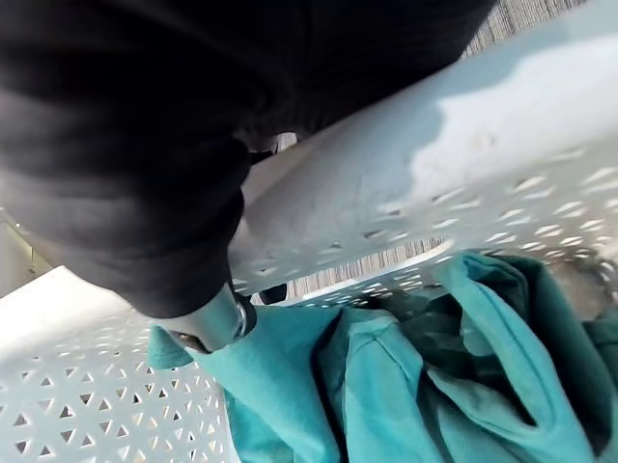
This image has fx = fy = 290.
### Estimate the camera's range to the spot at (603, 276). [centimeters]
17.4 cm

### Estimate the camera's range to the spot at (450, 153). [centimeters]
6.0 cm

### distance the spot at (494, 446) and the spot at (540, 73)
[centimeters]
13.0 cm

